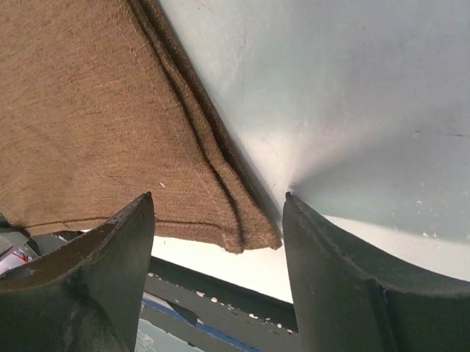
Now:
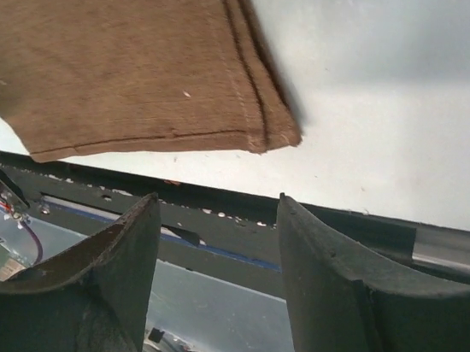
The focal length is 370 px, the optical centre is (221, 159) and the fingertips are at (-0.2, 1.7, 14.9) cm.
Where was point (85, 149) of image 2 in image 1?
[74, 225]
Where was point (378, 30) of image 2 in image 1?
[340, 153]
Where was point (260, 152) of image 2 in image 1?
[235, 252]
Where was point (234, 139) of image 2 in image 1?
[211, 233]
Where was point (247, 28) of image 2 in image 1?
[210, 131]
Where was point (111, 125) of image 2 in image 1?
[97, 203]
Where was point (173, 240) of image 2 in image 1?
[172, 315]
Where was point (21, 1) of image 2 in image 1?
[11, 84]
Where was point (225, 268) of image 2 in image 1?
[223, 351]
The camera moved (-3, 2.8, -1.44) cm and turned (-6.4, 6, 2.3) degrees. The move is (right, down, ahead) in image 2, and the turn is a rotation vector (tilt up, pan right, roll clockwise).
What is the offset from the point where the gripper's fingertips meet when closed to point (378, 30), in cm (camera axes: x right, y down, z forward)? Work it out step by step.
Same point in image 1: (340, 153)
Lens distortion: small
Corrected for the turn = (340, 153) rotated by (6.4, -6, -2.3) degrees = (298, 108)
Shift in x = 298 - 378 = -80 px
Pixels from centre = 298 - 221 = 77 px
Depth = (focal length * move right - pixels from centre * move ahead) / shift = (370 * (-3) - 77 * (-1.44)) / (-80) = (-1110 - (-110.88)) / (-80) = -999.12 / (-80) = 12.5 cm
Right of the camera = (x - centre x) * depth / focal length = (378 - 221) * 12.5 / 370 = 5.3 cm
Down from the camera = (y - centre y) * depth / focal length = (30 - 159) * 12.5 / 370 = -4.4 cm
Offset = (right, down, depth) - fingertips = (5.3, -4.4, 12.5) - (-0.2, 1.7, 14.9) = (5.5, -6.1, -2.4) cm
If I closed now, would that point be between the fingertips? no
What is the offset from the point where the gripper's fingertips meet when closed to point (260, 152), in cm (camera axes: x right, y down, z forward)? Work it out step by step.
Same point in image 1: (235, 252)
Lens distortion: small
Corrected for the turn = (235, 252) rotated by (6.4, -6, -2.3) degrees = (199, 209)
Shift in x = 199 - 260 = -61 px
Pixels from centre = 199 - 221 = -22 px
Depth = (focal length * move right - pixels from centre * move ahead) / shift = (370 * (-3) - (-22) * (-1.44)) / (-61) = (-1110 - 31.68) / (-61) = -1141.68 / (-61) = 18.7 cm
Right of the camera = (x - centre x) * depth / focal length = (260 - 221) * 18.7 / 370 = 2.0 cm
Down from the camera = (y - centre y) * depth / focal length = (152 - 159) * 18.7 / 370 = -0.4 cm
Offset = (right, down, depth) - fingertips = (2.0, -0.4, 18.7) - (-0.2, 1.7, 14.9) = (2.2, -2.1, 3.8) cm
If I closed now, would that point be between the fingertips? no
